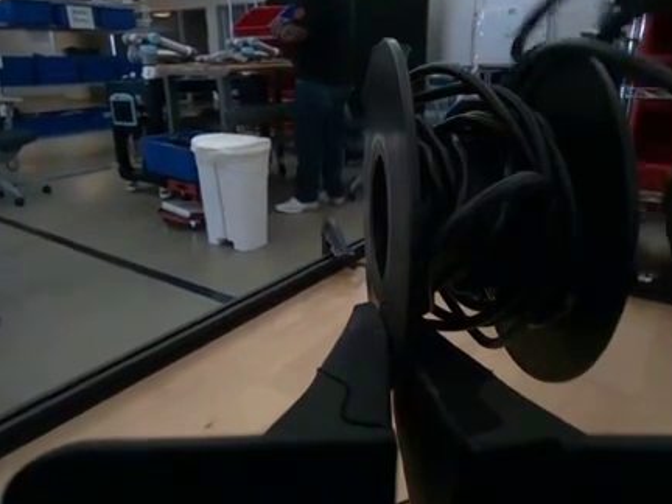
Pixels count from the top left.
Question: At what distance from the camera does point <442, 35> appear?
Answer: 483 cm

Question: Distance of the disc at pixel <602, 220> from camera < 4 cm? Write 1 for yes and 0 for no.
Answer: 0

Question: Point <213, 411> is how far from the camera?
Answer: 39 cm

Question: In this picture, how far from the camera is point <274, 352>?
Answer: 46 cm

Question: need distance the disc at pixel <602, 220> to point <17, 83>
Answer: 582 cm

Question: Would you say point <5, 268> or point <17, 83> is farther from the camera?
Answer: Point <17, 83>

Question: Now find how far point <274, 352> is from point <5, 268>.
Answer: 289 cm

